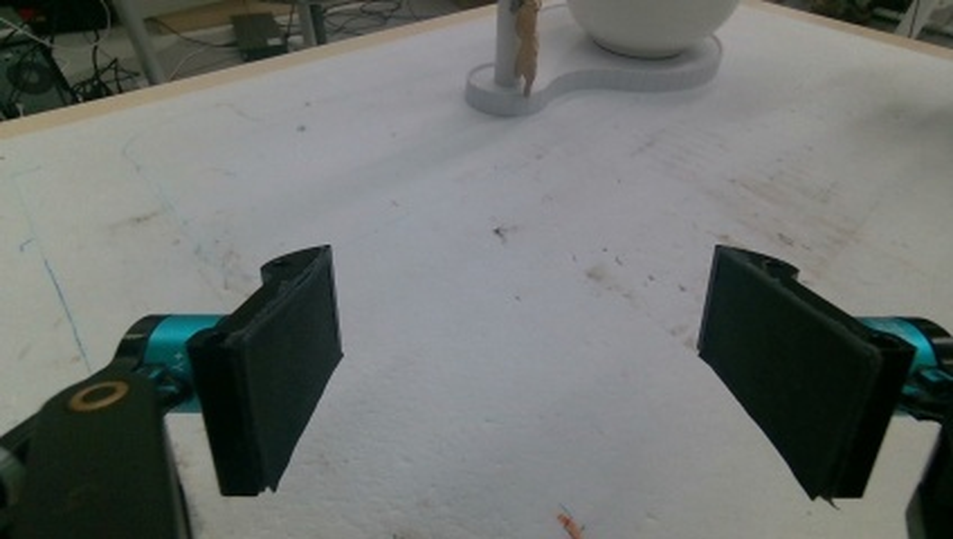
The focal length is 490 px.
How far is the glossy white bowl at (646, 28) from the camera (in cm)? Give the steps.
Physical size ≈ 9.6 cm
Edge pixels: (583, 29), (718, 29)
Size in pixels = 718 - 583 = 135 px
Distance = focal length * physical size / size in pixels = 490 * 9.6 / 135 = 34.8 cm
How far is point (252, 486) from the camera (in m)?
0.073
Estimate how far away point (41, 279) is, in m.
0.207
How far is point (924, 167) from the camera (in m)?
0.309
